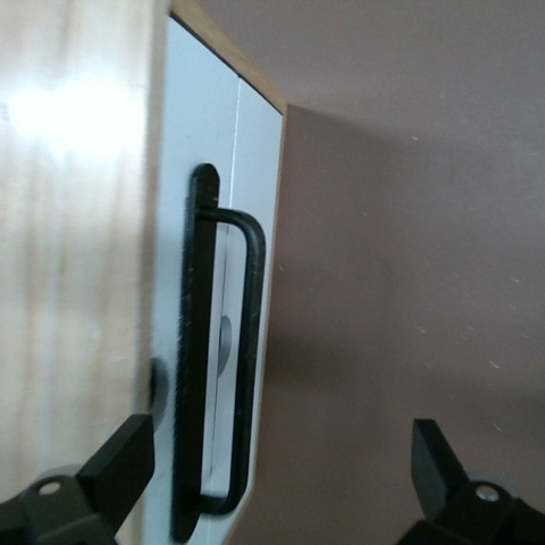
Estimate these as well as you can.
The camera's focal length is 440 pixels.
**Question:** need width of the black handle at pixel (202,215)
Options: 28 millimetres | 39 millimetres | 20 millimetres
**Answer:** 39 millimetres

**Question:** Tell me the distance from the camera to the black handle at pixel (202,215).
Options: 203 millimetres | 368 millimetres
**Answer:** 203 millimetres

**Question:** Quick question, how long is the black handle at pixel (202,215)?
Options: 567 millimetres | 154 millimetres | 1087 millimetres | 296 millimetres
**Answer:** 154 millimetres

